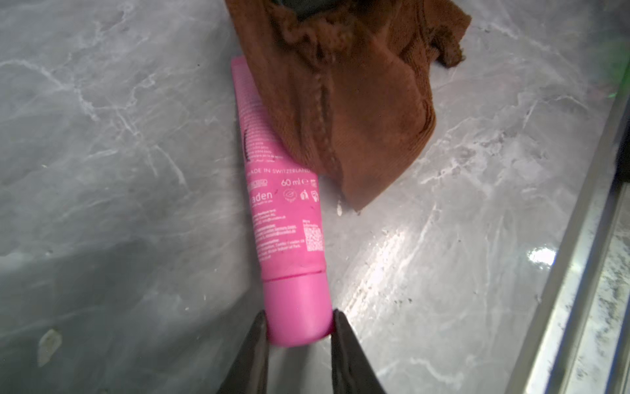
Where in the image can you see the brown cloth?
[358,102]

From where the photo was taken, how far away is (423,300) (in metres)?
0.122

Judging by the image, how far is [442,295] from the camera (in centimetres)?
12.4

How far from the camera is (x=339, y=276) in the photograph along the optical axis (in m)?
0.119

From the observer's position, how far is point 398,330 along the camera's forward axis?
117 mm

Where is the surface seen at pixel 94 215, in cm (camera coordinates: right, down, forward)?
(-10.6, 0.9, 11.1)

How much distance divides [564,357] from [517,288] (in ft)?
0.131

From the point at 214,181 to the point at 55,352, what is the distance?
0.319ft

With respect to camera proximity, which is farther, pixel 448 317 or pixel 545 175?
pixel 545 175

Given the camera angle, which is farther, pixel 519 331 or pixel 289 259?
pixel 519 331

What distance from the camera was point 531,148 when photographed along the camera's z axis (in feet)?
0.515

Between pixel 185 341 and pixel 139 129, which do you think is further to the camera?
pixel 139 129

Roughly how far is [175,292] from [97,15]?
0.166m

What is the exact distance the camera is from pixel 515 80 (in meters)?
0.170

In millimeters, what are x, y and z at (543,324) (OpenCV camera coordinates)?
(140, 70, 129)

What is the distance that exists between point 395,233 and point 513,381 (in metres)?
0.095

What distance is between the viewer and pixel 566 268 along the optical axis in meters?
0.138

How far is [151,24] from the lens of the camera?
0.458ft

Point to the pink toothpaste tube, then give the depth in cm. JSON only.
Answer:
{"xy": [283, 211], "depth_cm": 10.0}
